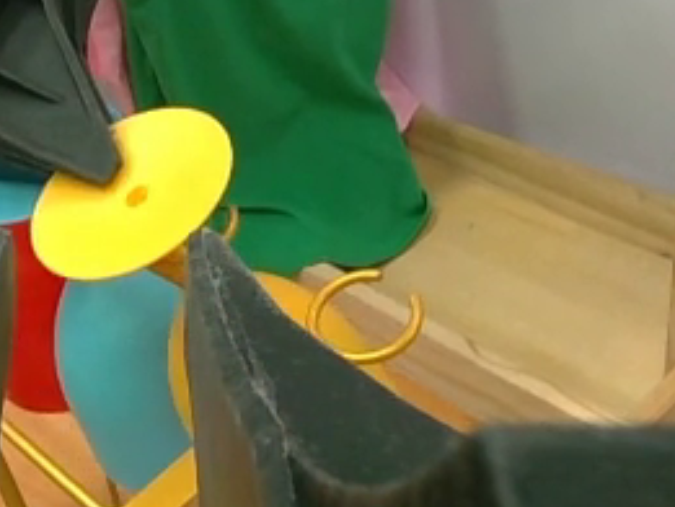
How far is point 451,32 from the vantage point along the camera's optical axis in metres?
0.965

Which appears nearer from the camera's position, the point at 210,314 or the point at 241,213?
the point at 210,314

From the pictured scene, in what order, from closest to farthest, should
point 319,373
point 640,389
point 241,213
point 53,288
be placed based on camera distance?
point 319,373 < point 53,288 < point 640,389 < point 241,213

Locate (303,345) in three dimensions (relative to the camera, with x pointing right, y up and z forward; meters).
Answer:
(-0.004, -0.009, 0.103)

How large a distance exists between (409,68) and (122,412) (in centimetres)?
64.8

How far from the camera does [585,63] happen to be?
2.873ft

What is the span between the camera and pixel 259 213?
0.821m

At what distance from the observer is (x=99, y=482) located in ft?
2.298

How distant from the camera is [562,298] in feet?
2.652

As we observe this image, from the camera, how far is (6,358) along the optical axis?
14.0 centimetres

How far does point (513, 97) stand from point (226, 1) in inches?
12.52

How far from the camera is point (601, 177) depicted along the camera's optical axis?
85.4 cm

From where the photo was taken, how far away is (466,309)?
2.645ft

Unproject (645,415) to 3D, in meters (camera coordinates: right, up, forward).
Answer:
(0.177, -0.092, 0.654)

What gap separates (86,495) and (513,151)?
2.250 feet

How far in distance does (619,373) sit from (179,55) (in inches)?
14.86

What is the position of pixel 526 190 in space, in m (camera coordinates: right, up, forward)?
(0.157, 0.056, 0.904)

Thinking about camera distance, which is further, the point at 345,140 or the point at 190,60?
the point at 345,140

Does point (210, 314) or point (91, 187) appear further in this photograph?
point (91, 187)

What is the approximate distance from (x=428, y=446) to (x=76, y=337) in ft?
1.199

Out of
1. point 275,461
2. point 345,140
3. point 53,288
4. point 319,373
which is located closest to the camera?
point 275,461

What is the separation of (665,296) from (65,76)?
568 millimetres

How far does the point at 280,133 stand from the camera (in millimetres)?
852
